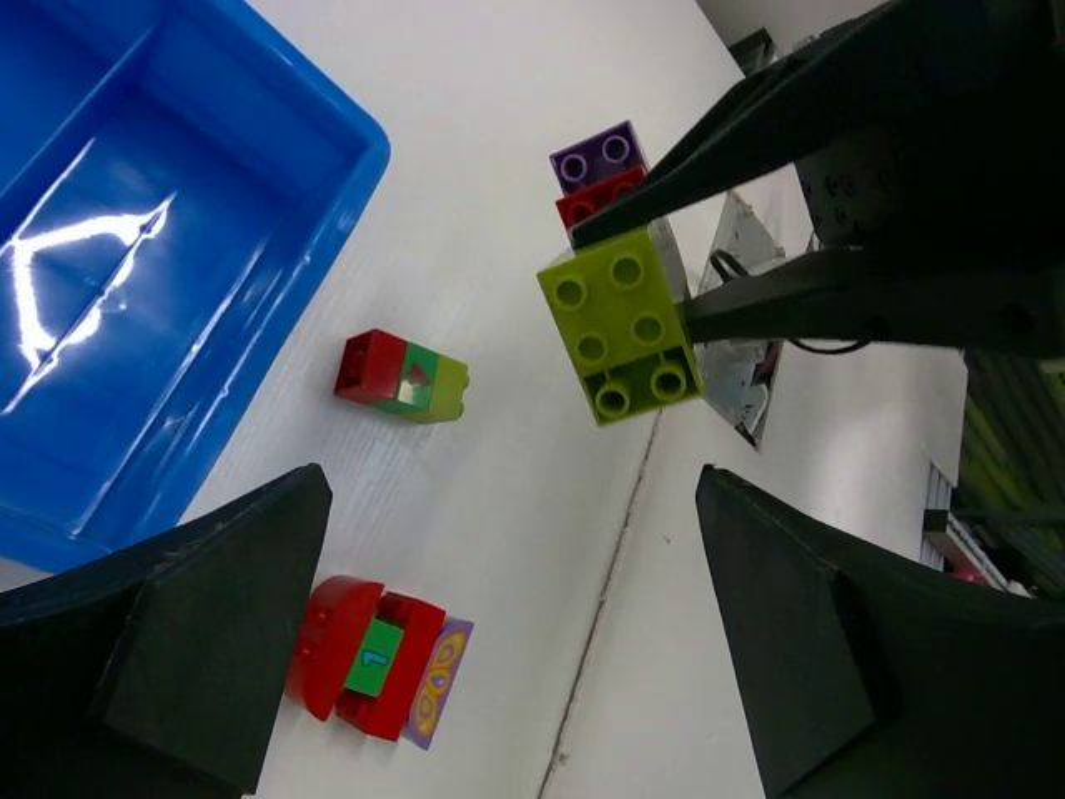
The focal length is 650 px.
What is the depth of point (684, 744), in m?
0.48
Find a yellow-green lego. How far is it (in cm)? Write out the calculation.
Location: (616, 315)
Edge pixels: (591, 248), (650, 411)
Apparent span = √((650 − 591)² + (411 − 248)²) = 173 px
Real span ≈ 4.6 cm
Distance from the camera = focal length × real span / apparent span = 650 × 4.6 / 173 = 17.3 cm
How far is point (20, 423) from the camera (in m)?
0.24
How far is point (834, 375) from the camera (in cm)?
69.9
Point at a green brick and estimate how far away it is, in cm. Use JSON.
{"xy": [371, 666], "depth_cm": 30.1}
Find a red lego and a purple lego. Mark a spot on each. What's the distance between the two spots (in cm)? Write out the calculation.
Red lego: at (583, 203), depth ≈ 21.8 cm
Purple lego: at (611, 150), depth ≈ 23.0 cm
Offset in the image plane ≈ 2.5 cm
Depth offset = 23.0 − 21.8 = 1.2 cm
Straight-line distance = √(offset in the image plane² + depth offset²) = √(2.5² + 1.2²) = 2.8 cm
